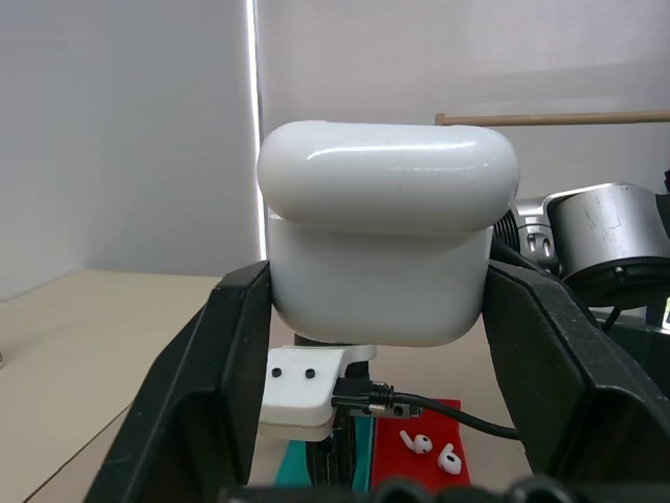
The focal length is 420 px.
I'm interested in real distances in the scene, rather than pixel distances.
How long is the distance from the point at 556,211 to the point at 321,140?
0.690 feet

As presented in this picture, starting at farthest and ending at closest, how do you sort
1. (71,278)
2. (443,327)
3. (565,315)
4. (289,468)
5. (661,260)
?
(71,278) → (289,468) → (661,260) → (443,327) → (565,315)

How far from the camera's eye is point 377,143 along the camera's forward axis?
0.253 ft

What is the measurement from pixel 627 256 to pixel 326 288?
19.3cm

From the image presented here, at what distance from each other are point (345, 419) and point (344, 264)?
17.4cm

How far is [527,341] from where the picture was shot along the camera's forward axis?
0.072m

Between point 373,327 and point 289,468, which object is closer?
point 373,327

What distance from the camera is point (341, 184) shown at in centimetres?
7.6

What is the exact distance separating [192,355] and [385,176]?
45mm

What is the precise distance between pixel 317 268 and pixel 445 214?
0.030m

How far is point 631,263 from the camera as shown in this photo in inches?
8.26

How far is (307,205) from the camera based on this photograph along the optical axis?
0.079 m

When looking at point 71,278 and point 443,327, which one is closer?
point 443,327

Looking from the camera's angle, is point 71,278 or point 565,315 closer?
point 565,315

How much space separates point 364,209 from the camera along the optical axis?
0.256ft

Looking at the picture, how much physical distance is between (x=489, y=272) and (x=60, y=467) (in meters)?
0.374

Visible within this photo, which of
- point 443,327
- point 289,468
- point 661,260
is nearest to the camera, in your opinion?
point 443,327

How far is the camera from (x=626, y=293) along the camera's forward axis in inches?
8.60

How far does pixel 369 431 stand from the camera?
1.042 ft

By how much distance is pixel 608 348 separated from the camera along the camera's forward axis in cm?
6.2

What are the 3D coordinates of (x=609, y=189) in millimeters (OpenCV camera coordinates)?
(154, -36, 229)

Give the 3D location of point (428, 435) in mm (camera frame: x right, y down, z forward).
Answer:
(79, 154, 346)

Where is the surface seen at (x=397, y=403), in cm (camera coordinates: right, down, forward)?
(3.4, 8.3, 22.6)
